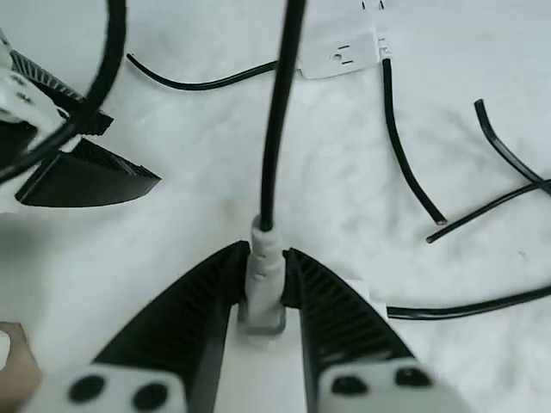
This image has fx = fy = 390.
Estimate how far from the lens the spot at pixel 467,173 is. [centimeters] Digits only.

21

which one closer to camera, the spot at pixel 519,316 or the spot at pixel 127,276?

spot at pixel 519,316

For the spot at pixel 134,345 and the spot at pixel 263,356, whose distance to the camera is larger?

spot at pixel 263,356

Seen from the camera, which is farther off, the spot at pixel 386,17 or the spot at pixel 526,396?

spot at pixel 386,17

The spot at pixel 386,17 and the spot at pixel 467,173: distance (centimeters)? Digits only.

14

